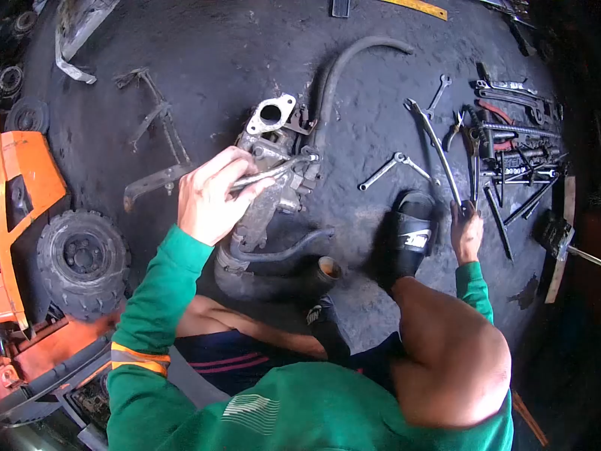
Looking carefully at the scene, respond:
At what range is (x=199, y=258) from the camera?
27.6 cm

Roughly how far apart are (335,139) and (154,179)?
414 millimetres

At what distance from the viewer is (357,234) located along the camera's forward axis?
60.5 centimetres

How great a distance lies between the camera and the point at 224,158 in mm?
259

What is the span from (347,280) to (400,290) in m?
0.207

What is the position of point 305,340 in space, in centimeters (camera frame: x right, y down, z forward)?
(1.5, 29.0, 54.0)

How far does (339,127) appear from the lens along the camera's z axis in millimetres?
512

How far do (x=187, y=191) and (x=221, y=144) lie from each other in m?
0.384

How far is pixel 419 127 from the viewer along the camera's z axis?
0.470m

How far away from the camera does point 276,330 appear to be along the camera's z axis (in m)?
0.528

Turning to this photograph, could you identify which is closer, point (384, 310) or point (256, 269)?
point (256, 269)

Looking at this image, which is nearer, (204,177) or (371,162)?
(204,177)

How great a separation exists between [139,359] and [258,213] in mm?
317

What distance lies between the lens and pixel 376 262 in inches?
24.85

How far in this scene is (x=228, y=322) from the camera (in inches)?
18.68

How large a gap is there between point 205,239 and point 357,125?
1.399 ft

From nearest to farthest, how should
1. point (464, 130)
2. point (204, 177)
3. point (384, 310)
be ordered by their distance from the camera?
1. point (204, 177)
2. point (464, 130)
3. point (384, 310)

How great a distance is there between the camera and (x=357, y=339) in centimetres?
76.1

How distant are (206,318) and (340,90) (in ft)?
1.987

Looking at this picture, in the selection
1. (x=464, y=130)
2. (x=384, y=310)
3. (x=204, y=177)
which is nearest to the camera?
(x=204, y=177)

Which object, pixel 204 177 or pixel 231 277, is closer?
pixel 204 177

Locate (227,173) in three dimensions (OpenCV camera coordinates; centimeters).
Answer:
(-8.2, -5.9, 25.0)

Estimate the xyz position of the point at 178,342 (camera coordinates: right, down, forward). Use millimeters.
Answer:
(-261, 256, 406)
